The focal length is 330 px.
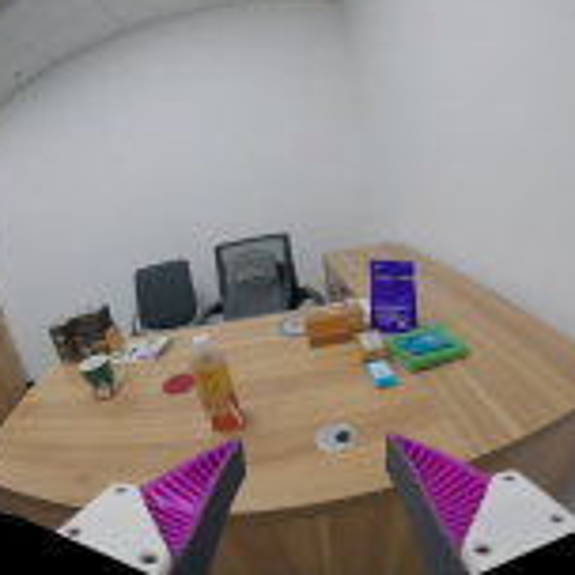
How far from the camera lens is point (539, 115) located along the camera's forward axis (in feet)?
1.901

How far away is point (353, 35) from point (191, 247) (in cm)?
182.2

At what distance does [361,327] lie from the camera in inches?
33.00

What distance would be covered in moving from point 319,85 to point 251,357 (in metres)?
1.871

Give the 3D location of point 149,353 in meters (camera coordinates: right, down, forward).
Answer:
(-0.434, 0.198, 0.954)

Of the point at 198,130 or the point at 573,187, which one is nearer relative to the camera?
the point at 573,187

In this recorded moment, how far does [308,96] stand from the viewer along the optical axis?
6.236 ft

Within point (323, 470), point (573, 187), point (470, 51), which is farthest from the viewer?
point (470, 51)

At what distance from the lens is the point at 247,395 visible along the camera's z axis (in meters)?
0.682

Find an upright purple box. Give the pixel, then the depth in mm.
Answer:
(391, 296), 820 mm

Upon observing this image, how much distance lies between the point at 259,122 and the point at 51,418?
192.6 centimetres

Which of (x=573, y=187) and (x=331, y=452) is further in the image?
(x=573, y=187)

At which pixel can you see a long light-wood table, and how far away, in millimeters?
[119, 452], 533 millimeters

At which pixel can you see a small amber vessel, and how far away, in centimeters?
(217,383), 55.5 centimeters

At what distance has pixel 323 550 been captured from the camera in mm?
458

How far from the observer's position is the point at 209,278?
7.049 ft

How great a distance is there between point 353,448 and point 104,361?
0.651 m

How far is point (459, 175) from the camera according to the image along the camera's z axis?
108.8 centimetres

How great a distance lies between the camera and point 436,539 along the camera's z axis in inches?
2.54

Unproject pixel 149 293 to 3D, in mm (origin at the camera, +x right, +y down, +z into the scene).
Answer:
(-858, 23, 1926)
